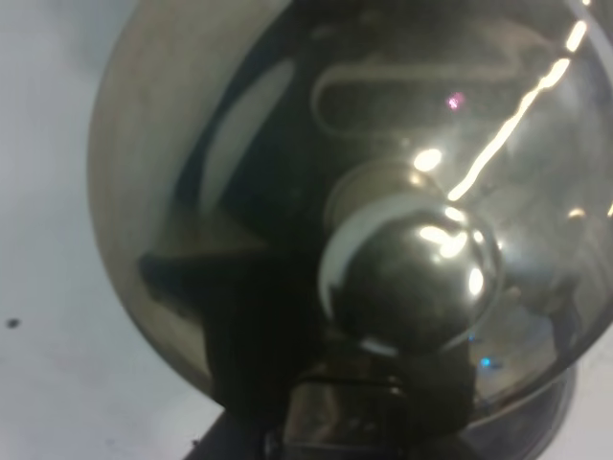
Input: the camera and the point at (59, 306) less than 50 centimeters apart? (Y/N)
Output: Y
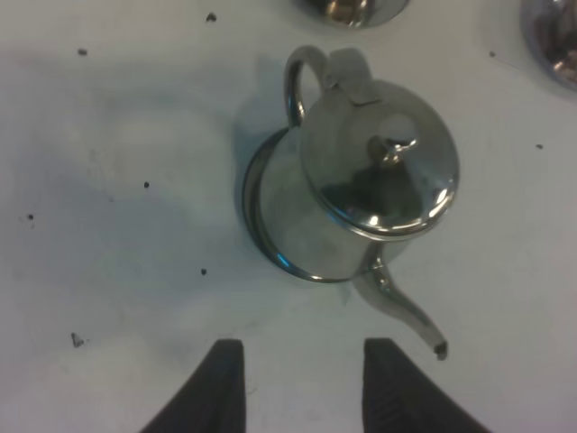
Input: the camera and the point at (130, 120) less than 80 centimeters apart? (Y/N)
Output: Y
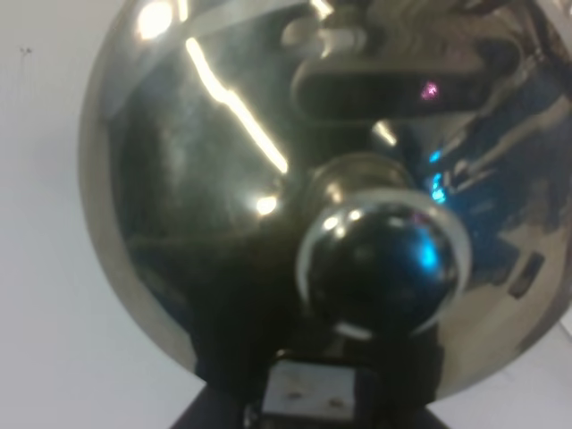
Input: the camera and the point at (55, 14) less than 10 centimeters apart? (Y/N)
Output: N
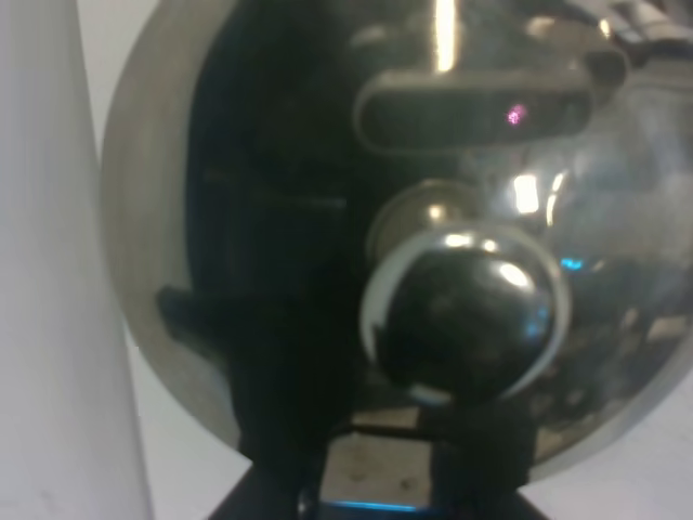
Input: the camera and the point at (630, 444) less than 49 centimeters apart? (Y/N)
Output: Y
